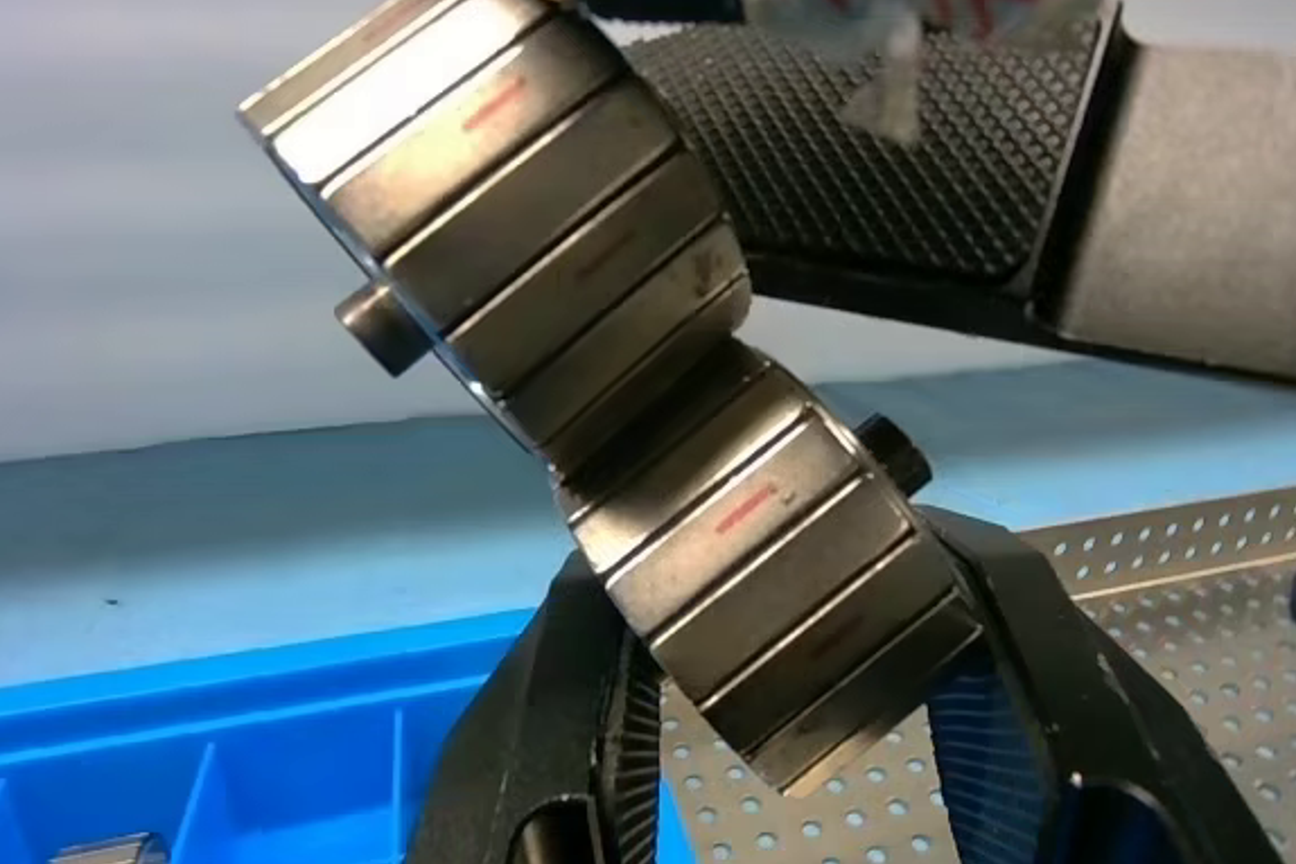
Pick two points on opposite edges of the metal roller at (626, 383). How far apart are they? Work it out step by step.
Actual size ≈ 7.1 cm
Opposite edges: (362, 23), (883, 733)
Apparent size = √((883 - 362)² + (733 - 23)²) = 881 px
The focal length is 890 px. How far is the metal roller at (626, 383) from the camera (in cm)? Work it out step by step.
Depth = focal length · actual size / apparent size = 890 · 7.1 / 881 = 7.2 cm
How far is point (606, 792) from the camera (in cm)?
6.6
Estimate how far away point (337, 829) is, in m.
0.27
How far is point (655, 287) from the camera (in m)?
0.07
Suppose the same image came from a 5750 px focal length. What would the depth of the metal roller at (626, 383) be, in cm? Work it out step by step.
Depth = focal length · actual size / apparent size = 5750 · 7.1 / 881 = 46.3 cm
